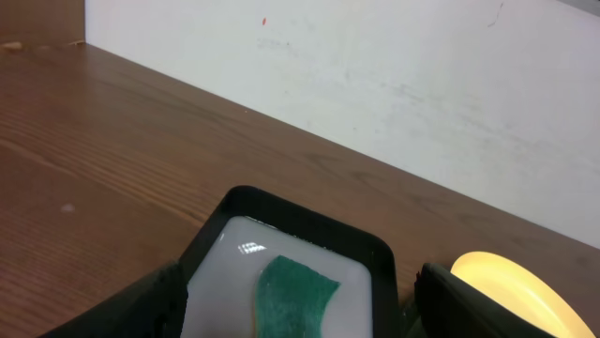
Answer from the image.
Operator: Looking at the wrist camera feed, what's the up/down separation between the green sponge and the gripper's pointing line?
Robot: It's 0.130 metres down.
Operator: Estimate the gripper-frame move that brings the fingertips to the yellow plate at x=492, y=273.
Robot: Move the gripper 0.231 metres to the right, 0.202 metres down and 0.203 metres forward.
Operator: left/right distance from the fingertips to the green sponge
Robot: My estimate is 0.006 metres to the left.
